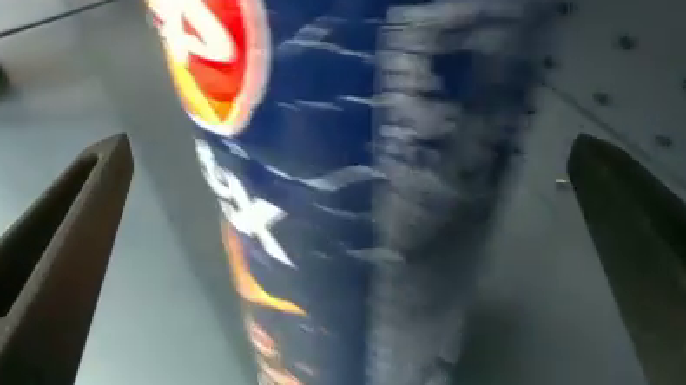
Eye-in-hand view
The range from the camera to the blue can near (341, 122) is 76 mm.
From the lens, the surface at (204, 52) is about 74 mm away.
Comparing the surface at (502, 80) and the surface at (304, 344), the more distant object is the surface at (304, 344).
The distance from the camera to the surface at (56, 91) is 300 mm.
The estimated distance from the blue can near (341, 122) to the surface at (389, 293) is 44 mm.
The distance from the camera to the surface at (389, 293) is 108 mm.
